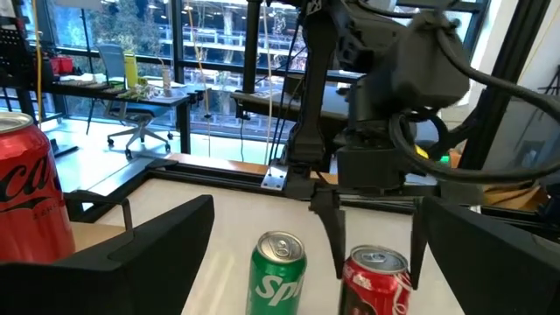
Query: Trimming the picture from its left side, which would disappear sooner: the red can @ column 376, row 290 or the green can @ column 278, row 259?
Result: the green can
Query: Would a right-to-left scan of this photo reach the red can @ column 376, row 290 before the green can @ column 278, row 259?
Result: yes
